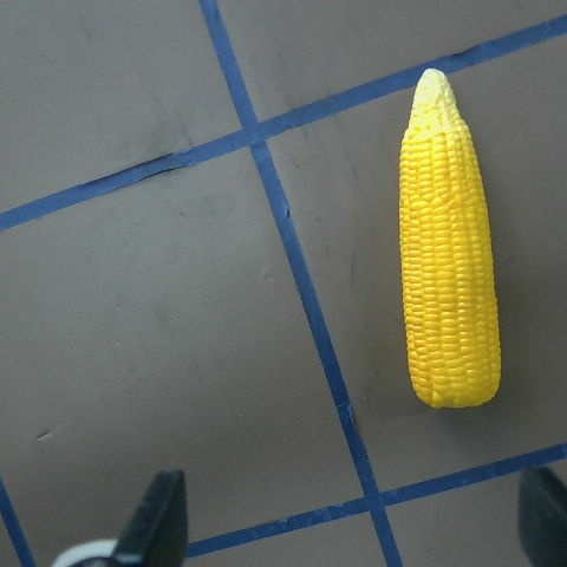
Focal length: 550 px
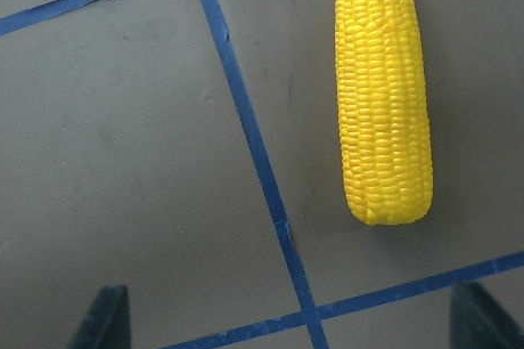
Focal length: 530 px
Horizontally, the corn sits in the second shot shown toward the right.
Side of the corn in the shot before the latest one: right.
